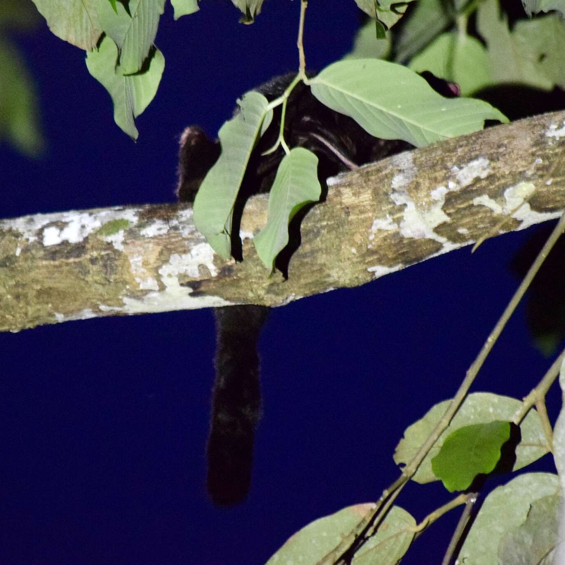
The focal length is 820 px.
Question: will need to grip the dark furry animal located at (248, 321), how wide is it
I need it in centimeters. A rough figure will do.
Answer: 15 centimeters, roughly.

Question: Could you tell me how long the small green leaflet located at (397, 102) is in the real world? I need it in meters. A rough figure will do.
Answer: It comes to about 0.15 meters.

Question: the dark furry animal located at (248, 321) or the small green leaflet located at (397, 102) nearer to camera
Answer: Going with the small green leaflet.

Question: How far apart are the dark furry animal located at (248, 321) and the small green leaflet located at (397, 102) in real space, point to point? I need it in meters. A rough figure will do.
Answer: 0.48 meters or so.

